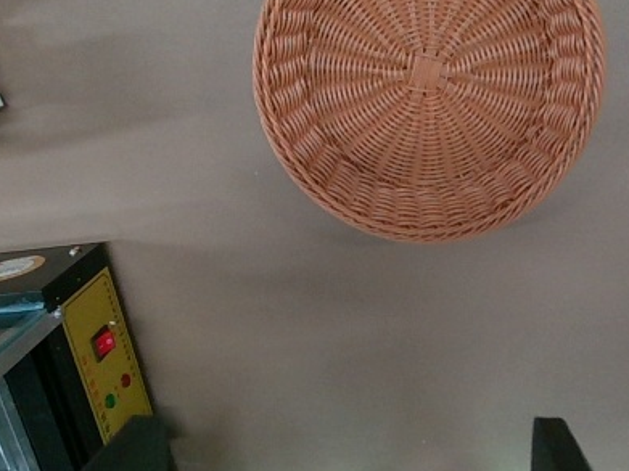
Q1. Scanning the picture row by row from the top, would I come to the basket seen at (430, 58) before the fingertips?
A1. yes

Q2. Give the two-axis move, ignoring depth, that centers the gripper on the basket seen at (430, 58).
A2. 1.6 in to the right, 5.3 in up

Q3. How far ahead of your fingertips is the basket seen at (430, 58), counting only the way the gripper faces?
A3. ~16.5 in

